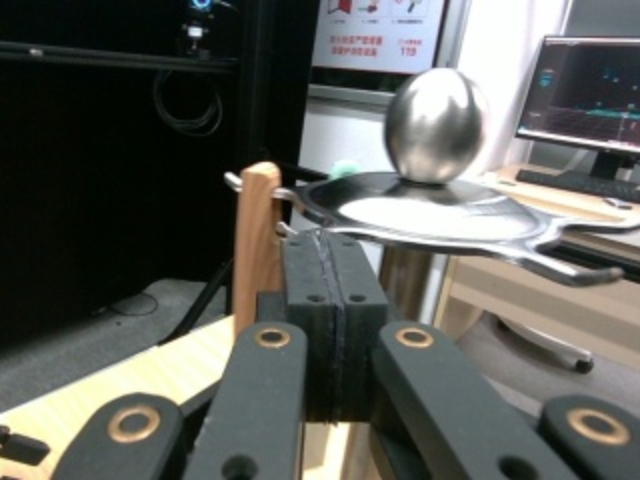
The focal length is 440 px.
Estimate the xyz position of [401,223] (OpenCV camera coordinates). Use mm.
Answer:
(21, -5, 120)

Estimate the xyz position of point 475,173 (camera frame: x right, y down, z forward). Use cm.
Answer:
(52.1, -22.8, 152.4)

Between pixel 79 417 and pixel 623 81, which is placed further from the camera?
pixel 623 81

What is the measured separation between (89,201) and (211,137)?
0.52m

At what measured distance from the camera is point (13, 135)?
46.45 inches

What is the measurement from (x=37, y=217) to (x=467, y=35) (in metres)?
1.46

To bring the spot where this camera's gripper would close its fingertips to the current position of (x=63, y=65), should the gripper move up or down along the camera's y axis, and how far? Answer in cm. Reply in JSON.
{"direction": "up", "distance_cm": 52.6}

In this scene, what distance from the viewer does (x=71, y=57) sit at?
1.12 meters

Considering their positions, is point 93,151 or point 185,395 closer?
point 185,395

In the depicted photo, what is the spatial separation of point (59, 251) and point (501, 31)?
1.57 metres

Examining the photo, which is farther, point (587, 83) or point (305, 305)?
point (587, 83)

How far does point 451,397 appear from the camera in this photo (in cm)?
5.7

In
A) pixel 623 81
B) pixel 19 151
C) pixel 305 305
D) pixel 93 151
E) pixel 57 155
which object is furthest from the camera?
pixel 623 81

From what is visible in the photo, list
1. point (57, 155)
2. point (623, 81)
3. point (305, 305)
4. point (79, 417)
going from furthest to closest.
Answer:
point (623, 81), point (57, 155), point (79, 417), point (305, 305)

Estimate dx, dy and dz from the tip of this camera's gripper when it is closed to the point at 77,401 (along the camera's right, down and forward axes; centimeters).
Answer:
(-32.2, 20.8, 43.6)

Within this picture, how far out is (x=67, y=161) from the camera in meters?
1.33

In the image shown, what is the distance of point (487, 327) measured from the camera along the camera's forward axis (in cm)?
206.4

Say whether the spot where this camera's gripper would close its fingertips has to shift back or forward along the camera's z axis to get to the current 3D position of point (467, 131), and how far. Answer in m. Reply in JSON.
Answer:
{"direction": "forward", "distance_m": 0.021}

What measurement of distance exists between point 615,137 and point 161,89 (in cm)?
154.2

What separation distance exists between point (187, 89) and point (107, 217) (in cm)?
55.4

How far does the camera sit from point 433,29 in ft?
4.55

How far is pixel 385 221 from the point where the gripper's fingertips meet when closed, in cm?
2.1

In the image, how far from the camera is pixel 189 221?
1783mm

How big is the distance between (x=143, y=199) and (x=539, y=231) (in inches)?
65.75

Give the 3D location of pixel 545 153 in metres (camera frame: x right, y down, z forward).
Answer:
(0.963, -0.376, 1.956)

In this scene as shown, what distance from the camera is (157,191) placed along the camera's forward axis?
1652 mm

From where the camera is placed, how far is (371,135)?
1649mm
